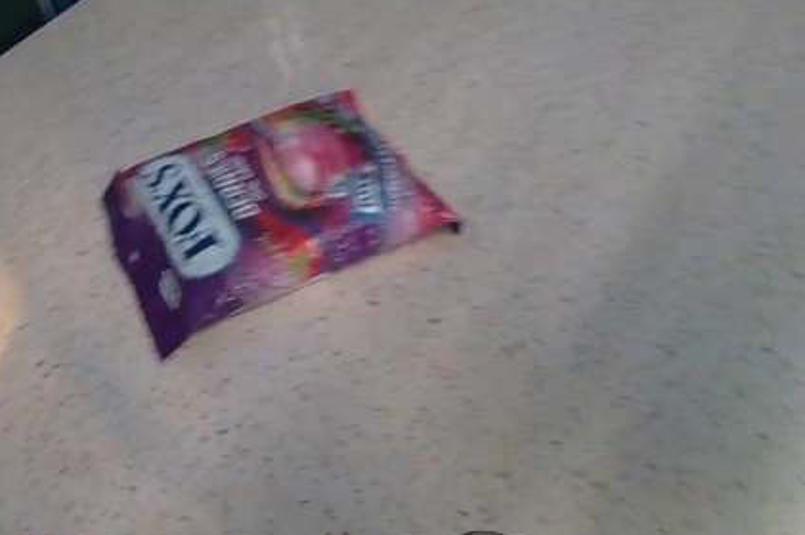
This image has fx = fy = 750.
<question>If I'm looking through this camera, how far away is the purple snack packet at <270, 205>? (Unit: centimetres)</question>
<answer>Its depth is about 37.3 centimetres.</answer>
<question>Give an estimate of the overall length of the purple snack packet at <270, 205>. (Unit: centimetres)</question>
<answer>15.2 centimetres, roughly.</answer>
